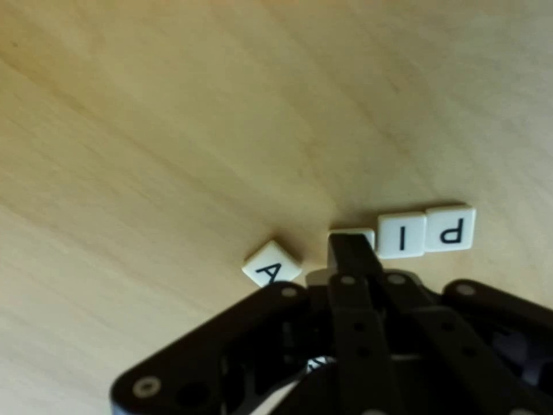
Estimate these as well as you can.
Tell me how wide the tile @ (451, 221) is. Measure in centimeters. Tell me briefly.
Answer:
1.9 cm
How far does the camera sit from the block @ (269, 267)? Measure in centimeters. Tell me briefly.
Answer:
Estimated at 17.7 cm.
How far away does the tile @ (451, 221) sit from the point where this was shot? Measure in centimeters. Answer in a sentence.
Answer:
That's 16.6 cm.
